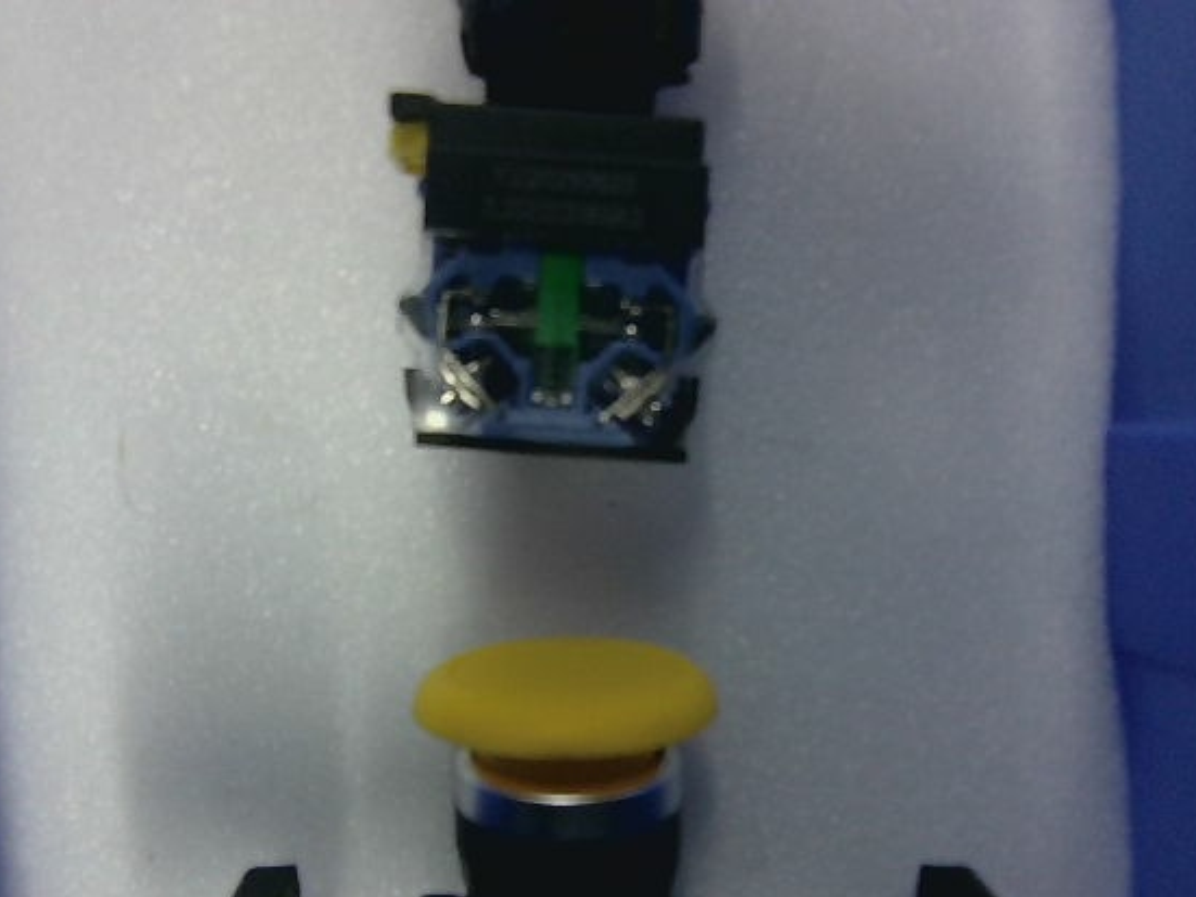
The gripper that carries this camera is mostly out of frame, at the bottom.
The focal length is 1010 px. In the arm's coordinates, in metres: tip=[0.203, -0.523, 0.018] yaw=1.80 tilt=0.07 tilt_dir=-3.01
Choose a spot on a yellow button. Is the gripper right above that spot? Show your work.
Yellow button: pixel (565, 696)
Spot straight below the gripper: (617, 886)
Gap right in the picture ≈ -0.009 m
Gap up in the picture ≈ 0.036 m
Picture right, in the arm's axes = (cos(yaw), sin(yaw)) = (cos(1.80), sin(1.80)) = (-0.227, 0.974)
Picture up, in the arm's axes = (-sin(yaw), cos(yaw)) = (-0.974, -0.227)
Move = gap right · picture right + gap up · picture up = -0.009 · (-0.227, 0.974) + 0.036 · (-0.974, -0.227) = (-0.033, -0.017) m
Target = tip + move = (0.203, -0.523) + (-0.033, -0.017) = (0.170, -0.540) m
Distance to move = √((-0.033)² + (-0.017)²) = 0.037 m
Lined up (within 0.02 m)? 0.037 ≥ 0.02, so no
